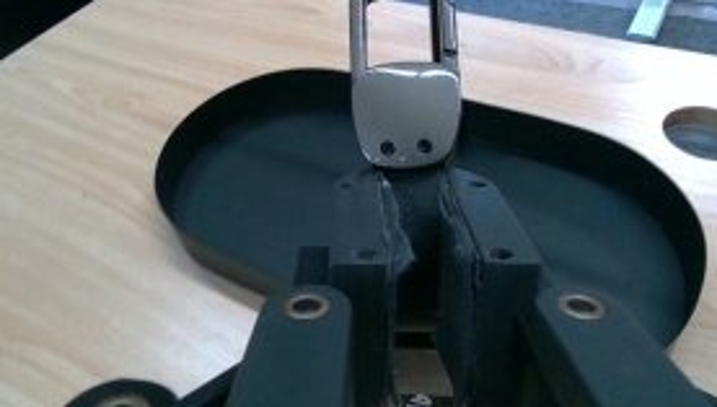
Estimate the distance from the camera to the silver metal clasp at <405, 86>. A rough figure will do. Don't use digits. Nine centimetres
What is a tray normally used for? Holding or carrying things.
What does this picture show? A black robot gripper is at a shiny silver metal object, with a dark rounded tray behind it on a light wooden table.
